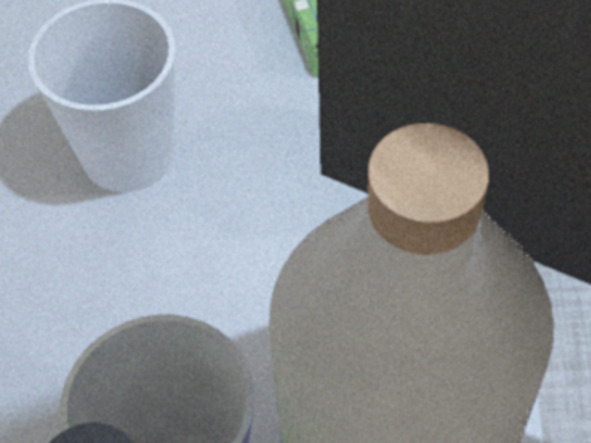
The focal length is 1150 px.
At what distance from the camera does the cup located at (108, 70) appear?
Answer:
Around 654 millimetres.
State how much farther from the camera the surface at (155, 276) is than the bottle located at (406, 361).
Answer:
Estimated 317 millimetres.
How far is the surface at (584, 164) from me, looking through this camera?
Answer:
Maybe 411 millimetres.
